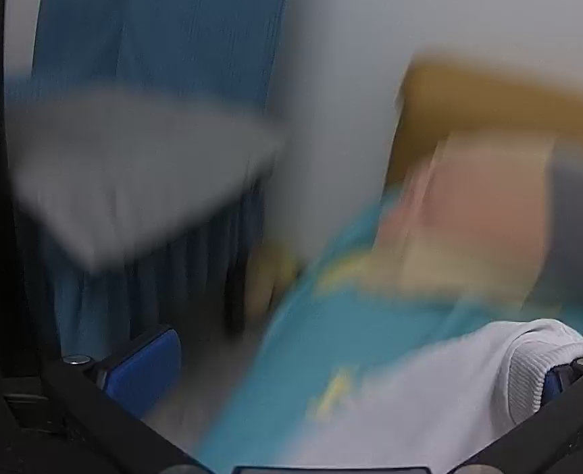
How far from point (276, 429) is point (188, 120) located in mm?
463

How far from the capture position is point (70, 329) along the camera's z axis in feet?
1.812

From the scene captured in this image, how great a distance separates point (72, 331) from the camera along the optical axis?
55.5cm

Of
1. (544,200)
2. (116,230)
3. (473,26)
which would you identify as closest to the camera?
(544,200)

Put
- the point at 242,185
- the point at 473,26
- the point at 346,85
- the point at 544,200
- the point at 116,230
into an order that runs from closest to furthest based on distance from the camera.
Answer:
1. the point at 544,200
2. the point at 116,230
3. the point at 242,185
4. the point at 473,26
5. the point at 346,85

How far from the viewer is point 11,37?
1217mm

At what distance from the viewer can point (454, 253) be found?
38.2cm

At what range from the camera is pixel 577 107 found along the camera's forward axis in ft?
1.979

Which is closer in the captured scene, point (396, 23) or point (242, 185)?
point (242, 185)

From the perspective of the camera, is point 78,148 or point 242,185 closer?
point 78,148

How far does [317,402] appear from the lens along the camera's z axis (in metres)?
0.283

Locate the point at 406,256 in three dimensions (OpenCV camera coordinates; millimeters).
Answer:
(90, 16, 389)

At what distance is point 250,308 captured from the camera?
3.152ft

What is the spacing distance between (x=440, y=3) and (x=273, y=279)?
60.6 cm

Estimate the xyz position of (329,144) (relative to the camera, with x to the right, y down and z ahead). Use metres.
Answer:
(0.070, -0.172, 0.924)

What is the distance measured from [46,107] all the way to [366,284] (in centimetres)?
46.8

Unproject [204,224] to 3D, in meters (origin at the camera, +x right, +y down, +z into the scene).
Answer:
(-0.123, -0.017, 0.704)

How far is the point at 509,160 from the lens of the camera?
42.8 centimetres

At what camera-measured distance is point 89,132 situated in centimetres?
54.4

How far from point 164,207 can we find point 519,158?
0.365 m

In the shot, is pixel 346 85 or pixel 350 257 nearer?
pixel 350 257

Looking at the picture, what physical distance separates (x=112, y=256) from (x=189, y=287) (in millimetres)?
278

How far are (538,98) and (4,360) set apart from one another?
77.2 centimetres
